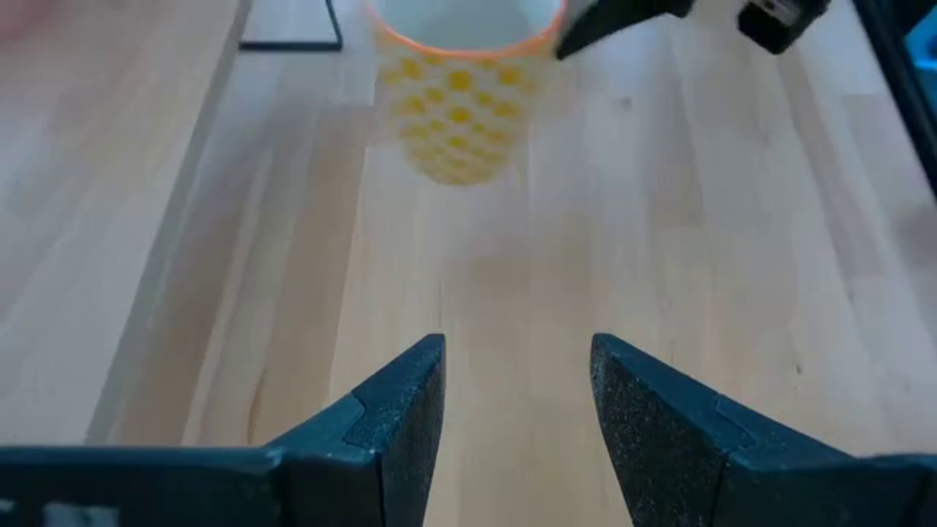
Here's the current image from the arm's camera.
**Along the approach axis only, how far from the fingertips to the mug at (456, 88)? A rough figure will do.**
approximately 129 mm

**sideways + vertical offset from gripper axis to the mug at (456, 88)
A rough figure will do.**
left by 18 mm, then up by 59 mm

